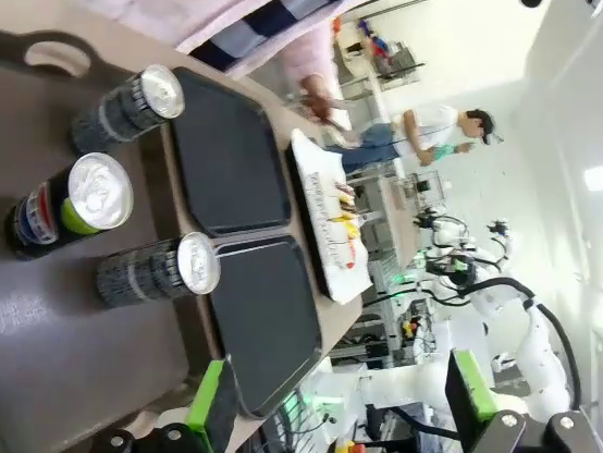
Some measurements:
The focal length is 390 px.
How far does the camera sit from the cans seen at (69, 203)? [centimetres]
~21.1 centimeters.
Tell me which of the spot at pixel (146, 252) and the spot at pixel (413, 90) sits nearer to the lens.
The spot at pixel (146, 252).
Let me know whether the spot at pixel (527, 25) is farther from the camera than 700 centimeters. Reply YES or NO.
NO.
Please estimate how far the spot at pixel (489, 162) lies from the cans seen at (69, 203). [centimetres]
~422.7 centimeters.
